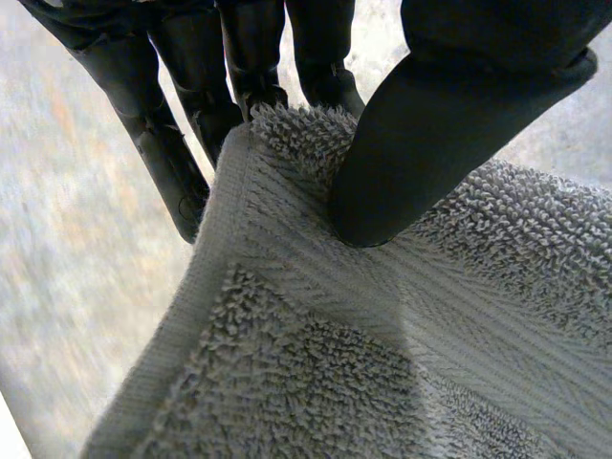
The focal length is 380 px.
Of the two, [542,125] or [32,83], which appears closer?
[32,83]

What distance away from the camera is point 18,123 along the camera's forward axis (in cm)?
56.4

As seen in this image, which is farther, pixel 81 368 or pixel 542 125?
pixel 542 125

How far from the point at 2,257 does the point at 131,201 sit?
201mm

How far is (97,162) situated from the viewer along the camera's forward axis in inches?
23.66

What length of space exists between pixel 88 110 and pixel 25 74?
96 millimetres

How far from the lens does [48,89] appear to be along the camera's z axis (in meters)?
0.576

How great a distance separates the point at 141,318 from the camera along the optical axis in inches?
24.71

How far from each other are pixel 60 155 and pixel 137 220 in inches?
5.91

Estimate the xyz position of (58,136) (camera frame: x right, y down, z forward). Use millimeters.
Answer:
(-388, -151, 582)

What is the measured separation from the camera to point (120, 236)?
61.3 cm

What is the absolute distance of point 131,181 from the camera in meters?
0.619

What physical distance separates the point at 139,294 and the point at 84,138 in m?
0.266

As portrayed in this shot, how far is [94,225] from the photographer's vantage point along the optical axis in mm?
601

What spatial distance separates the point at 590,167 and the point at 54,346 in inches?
49.67

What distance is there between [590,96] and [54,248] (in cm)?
126.2

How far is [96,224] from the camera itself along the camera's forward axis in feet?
1.975

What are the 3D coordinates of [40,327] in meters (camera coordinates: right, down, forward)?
(-0.415, 0.148, 0.580)

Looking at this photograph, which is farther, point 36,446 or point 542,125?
point 542,125

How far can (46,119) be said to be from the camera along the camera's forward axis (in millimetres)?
576

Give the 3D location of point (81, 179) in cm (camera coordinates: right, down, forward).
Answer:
(-35.9, -8.5, 59.4)
